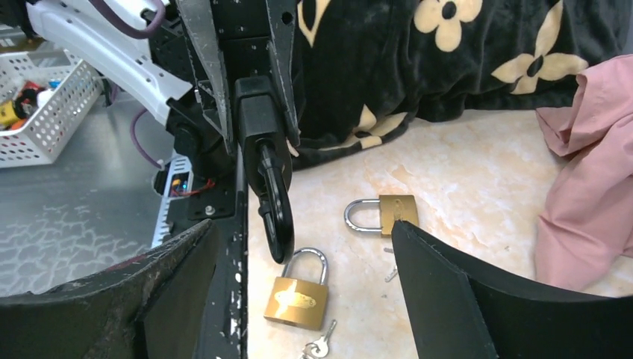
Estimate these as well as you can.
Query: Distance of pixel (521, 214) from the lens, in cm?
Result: about 44.6 cm
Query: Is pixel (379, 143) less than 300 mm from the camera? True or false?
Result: false
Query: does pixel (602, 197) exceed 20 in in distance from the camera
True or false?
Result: false
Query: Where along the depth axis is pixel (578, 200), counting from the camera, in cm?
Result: about 37.4 cm
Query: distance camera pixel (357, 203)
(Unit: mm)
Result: about 472 mm
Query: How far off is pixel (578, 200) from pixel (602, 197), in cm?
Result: about 2.4 cm
